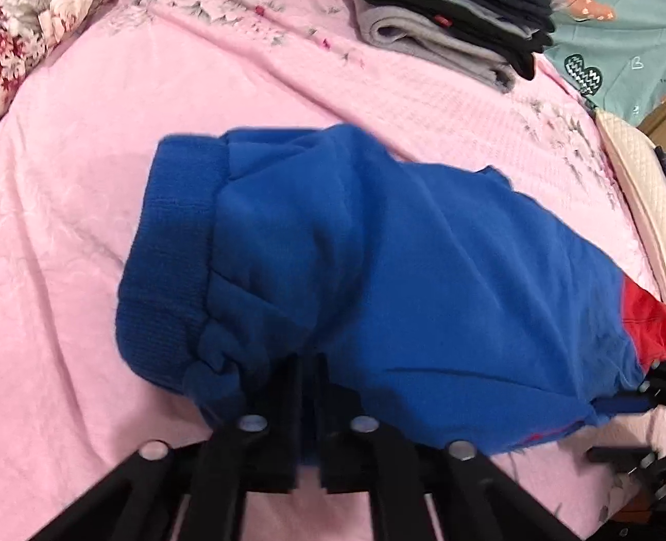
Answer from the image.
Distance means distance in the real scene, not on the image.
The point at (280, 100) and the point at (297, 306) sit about 184 mm from each other.
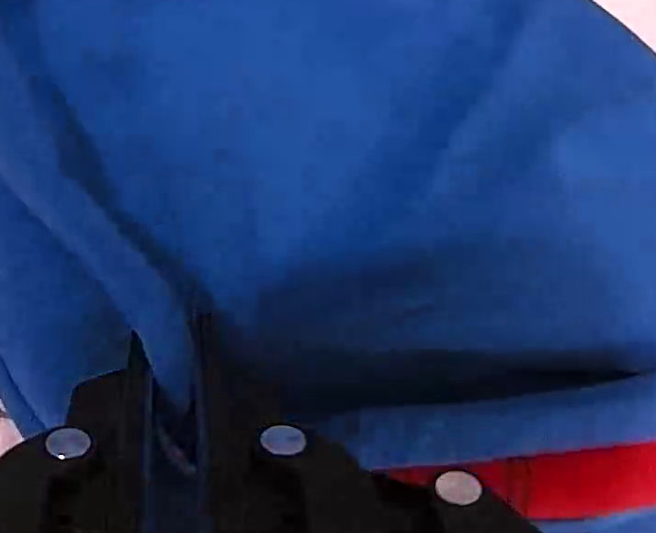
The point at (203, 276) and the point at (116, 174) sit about 32 mm from each other.
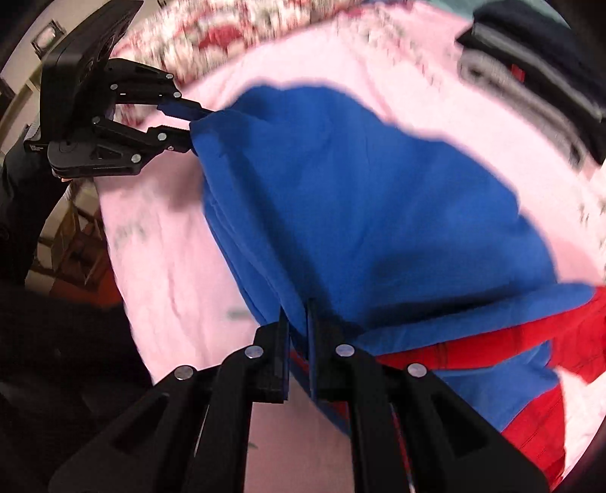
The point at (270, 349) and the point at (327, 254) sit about 71 mm from each other.
